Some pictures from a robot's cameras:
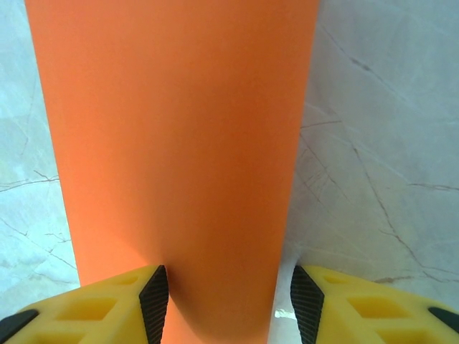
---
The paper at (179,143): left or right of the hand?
My answer: left.
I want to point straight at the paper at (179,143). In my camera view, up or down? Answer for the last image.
In the picture, up.
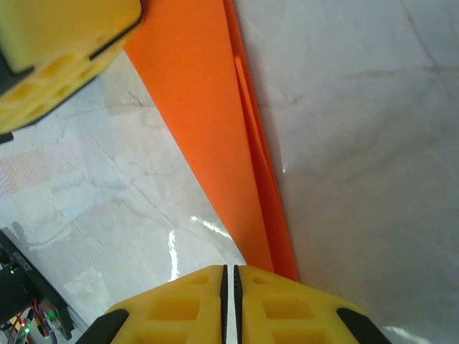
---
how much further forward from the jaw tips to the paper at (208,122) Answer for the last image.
About 0.7 centimetres, forward only.
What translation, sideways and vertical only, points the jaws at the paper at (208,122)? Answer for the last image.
Adjust 0.6 centimetres left and 5.1 centimetres up.
